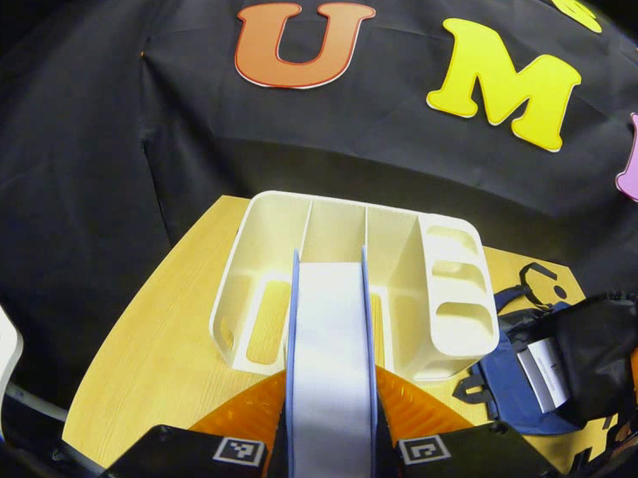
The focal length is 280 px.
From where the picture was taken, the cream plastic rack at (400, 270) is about 17.5 inches away.
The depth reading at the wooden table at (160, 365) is 13.2 inches.
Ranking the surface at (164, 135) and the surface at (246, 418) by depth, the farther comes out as the surface at (164, 135).
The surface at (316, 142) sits 23.0 inches from the camera.
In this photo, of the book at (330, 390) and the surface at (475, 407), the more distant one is the surface at (475, 407).
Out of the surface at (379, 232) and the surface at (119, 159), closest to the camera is the surface at (379, 232).
